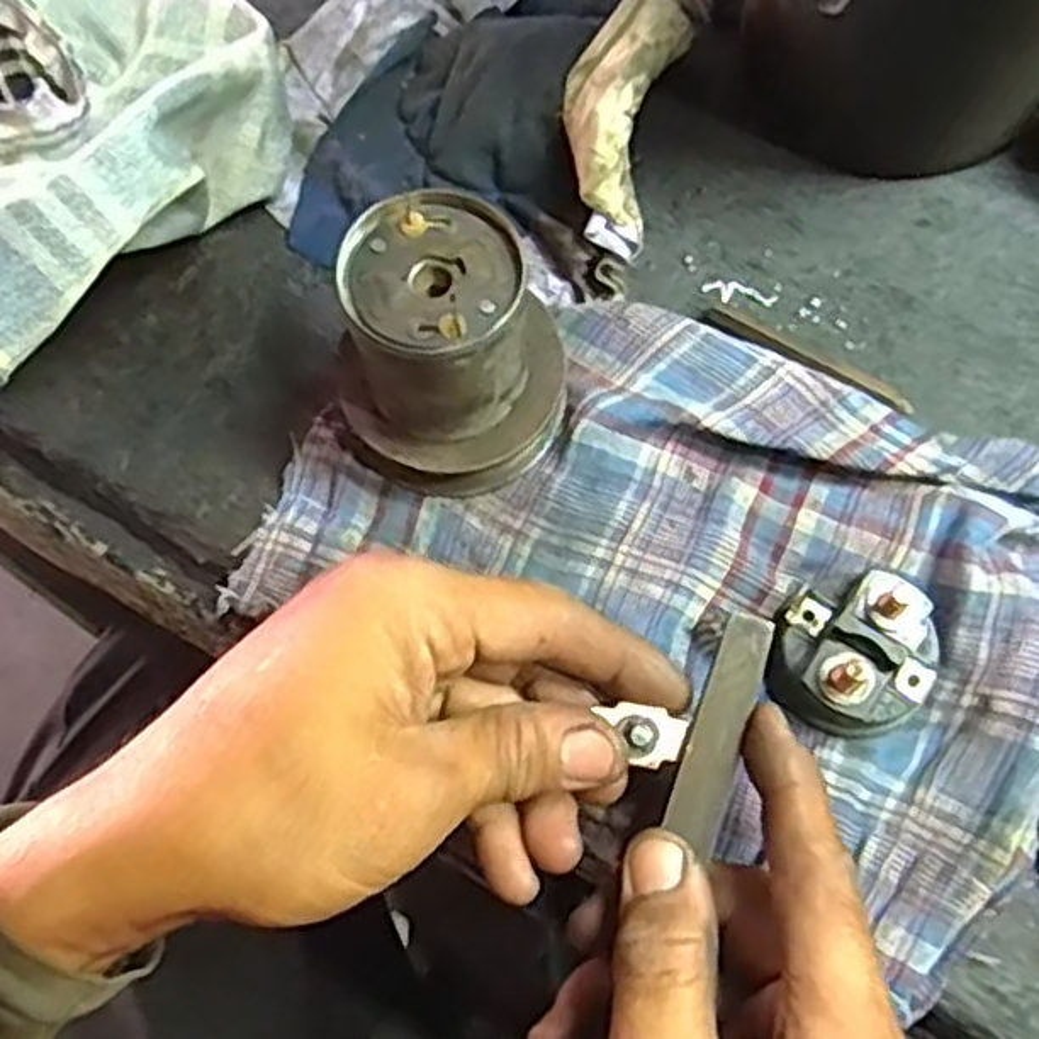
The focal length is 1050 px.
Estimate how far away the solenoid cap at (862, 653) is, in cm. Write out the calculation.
Opposite edges: (767, 657), (940, 657)
Physical span ≈ 5.0 cm
Span in the image = 940 − 767 = 173 px
Distance = focal length × physical span ÷ span in the image = 1050 × 5.0 ÷ 173 = 30.3 cm
